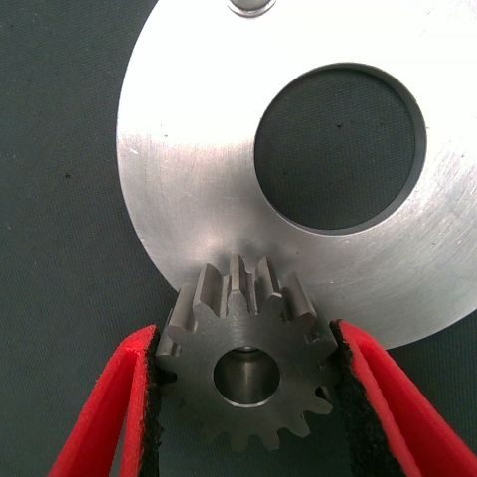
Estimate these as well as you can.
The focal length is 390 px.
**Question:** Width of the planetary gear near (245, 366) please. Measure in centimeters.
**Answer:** 3.8cm, roughly.

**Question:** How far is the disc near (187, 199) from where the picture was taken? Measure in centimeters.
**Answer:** The disc near (187, 199) sits about 12.2cm away.

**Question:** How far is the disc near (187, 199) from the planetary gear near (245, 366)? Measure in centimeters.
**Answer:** Roughly 5.5cm.

